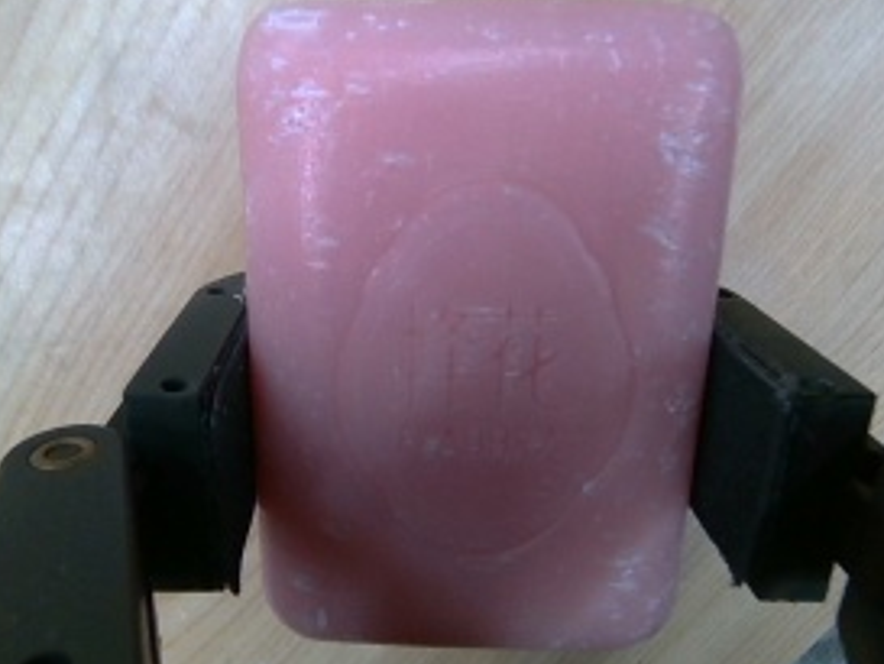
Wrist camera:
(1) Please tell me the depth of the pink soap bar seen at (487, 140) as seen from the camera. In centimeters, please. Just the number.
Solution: 6.3
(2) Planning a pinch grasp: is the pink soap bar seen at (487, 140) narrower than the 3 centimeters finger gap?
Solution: No.
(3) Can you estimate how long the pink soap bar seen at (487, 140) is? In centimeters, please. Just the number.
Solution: 6.7
